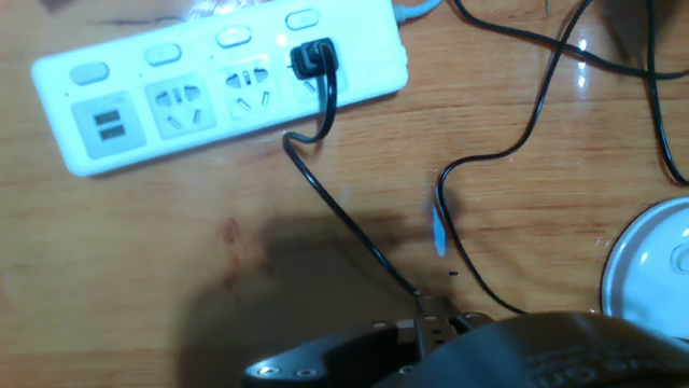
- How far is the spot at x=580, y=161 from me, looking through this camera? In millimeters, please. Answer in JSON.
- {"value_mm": 373}
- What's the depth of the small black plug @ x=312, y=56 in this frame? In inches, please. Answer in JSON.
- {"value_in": 11.5}
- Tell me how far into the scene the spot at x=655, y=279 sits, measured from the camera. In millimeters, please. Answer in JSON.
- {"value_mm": 373}
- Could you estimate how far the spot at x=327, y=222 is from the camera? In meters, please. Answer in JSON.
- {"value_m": 0.345}
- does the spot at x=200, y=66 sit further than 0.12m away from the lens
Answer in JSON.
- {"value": true}
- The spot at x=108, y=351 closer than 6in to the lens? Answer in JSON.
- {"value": false}
